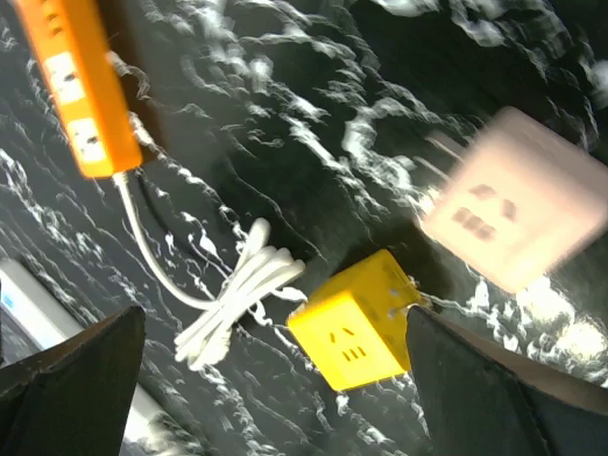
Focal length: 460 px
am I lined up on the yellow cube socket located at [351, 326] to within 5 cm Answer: no
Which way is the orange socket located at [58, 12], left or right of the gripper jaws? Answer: left
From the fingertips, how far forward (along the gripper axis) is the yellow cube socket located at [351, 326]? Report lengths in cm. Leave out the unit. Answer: 5.9
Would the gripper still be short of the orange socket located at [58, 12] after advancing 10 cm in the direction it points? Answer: yes
